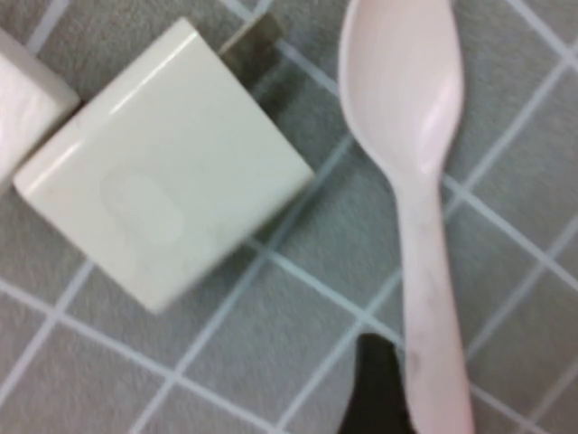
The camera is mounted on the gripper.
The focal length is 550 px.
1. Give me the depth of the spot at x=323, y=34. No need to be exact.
about 16 cm
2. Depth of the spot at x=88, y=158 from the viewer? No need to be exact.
about 12 cm
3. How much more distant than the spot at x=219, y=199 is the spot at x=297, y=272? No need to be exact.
about 5 cm
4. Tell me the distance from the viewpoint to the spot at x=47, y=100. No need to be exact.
about 12 cm
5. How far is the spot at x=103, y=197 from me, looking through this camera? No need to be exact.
about 12 cm
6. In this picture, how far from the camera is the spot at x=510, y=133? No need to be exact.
about 18 cm
